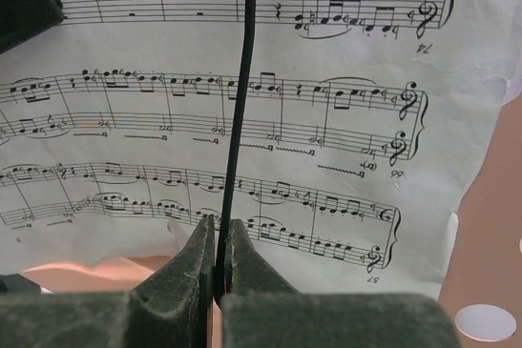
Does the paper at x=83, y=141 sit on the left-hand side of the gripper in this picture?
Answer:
yes
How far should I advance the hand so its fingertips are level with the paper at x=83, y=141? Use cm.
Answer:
approximately 3.8 cm
